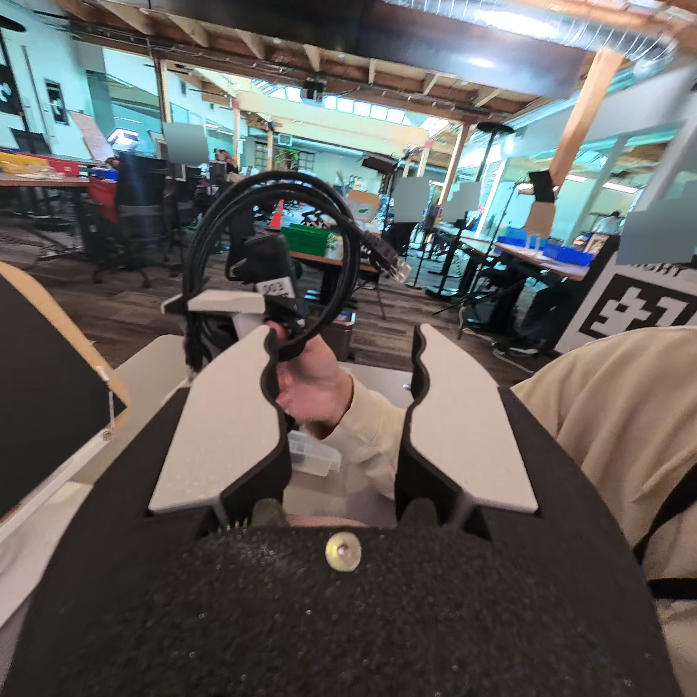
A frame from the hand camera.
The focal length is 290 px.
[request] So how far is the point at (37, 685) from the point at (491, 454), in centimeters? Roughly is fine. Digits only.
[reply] 8
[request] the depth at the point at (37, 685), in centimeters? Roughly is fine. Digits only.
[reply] 4
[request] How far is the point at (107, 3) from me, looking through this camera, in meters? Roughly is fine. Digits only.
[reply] 4.25
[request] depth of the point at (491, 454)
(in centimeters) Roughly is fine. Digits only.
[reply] 7
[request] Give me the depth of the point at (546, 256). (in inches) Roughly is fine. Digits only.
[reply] 95
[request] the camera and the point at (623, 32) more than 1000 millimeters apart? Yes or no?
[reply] yes
